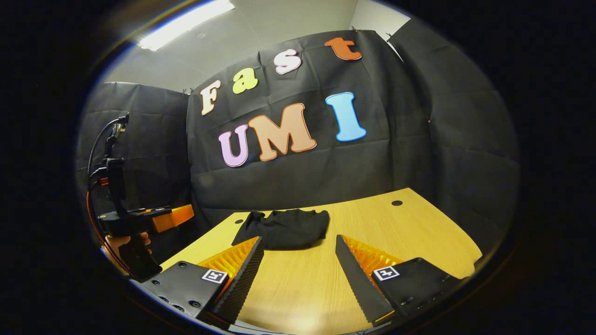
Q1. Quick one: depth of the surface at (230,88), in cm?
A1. 89.0 centimeters, roughly.

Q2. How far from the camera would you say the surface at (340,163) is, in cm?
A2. I'd say 76.4 centimeters.

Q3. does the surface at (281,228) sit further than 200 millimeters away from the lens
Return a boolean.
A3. true

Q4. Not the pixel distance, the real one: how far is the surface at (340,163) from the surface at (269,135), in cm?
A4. Just about 43.8 centimeters.

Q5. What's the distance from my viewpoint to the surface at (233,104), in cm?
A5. I'd estimate 90.5 centimeters.

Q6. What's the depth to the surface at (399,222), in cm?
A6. I'd say 41.7 centimeters.

